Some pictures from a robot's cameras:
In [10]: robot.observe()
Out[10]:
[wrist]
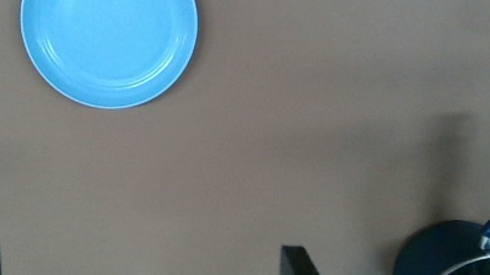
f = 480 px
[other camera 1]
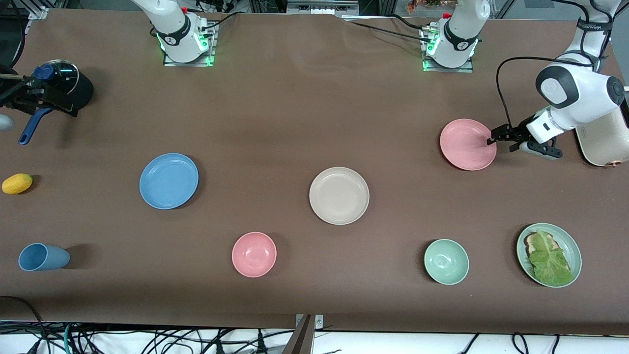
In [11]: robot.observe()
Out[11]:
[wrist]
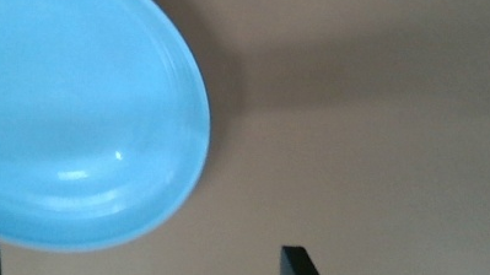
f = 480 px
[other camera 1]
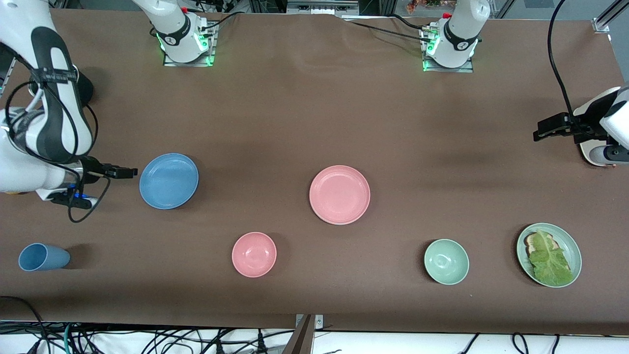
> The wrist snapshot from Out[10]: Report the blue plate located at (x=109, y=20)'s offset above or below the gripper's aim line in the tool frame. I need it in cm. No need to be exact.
up: 9 cm
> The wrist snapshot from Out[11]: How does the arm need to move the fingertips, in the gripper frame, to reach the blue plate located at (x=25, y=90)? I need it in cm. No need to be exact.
left: 7 cm, up: 4 cm, forward: 11 cm
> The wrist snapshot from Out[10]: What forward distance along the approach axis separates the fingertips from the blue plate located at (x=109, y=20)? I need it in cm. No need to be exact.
40 cm
